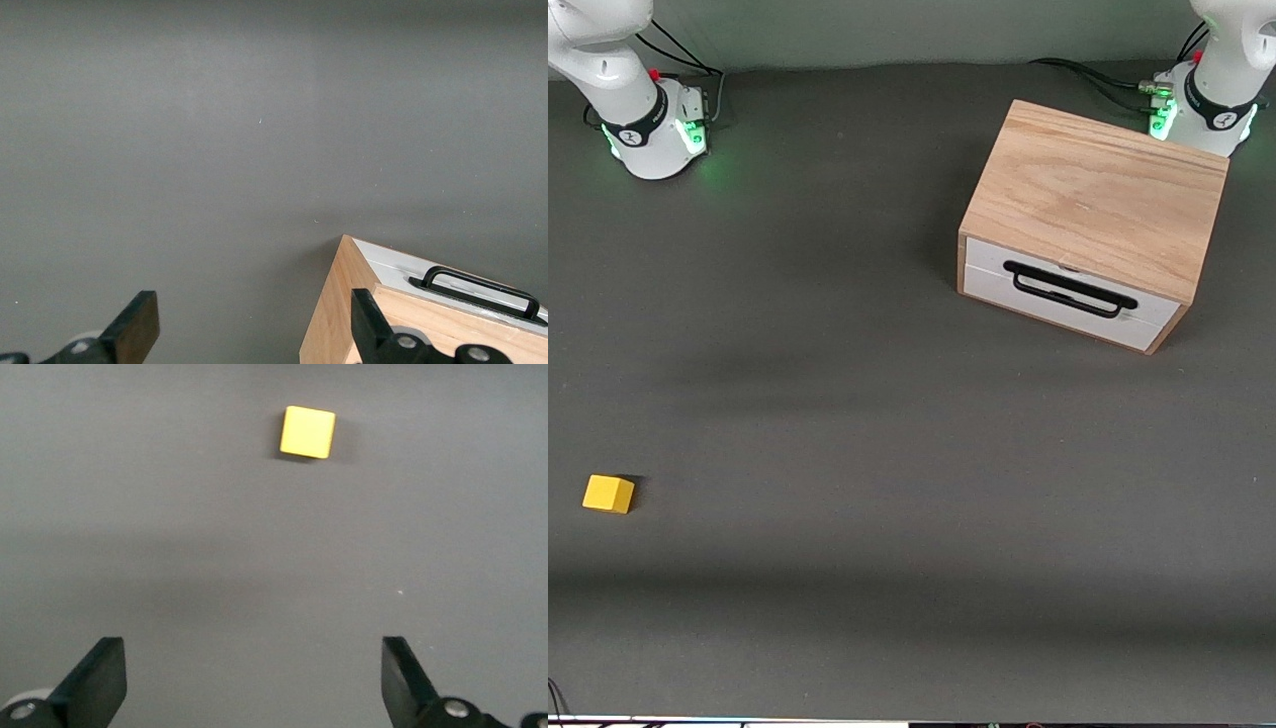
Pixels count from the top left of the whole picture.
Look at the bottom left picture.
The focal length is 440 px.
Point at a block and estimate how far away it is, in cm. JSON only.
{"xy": [308, 432], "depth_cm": 47.3}
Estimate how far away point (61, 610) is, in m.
0.569
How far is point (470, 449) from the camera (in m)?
0.518
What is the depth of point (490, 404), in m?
0.510
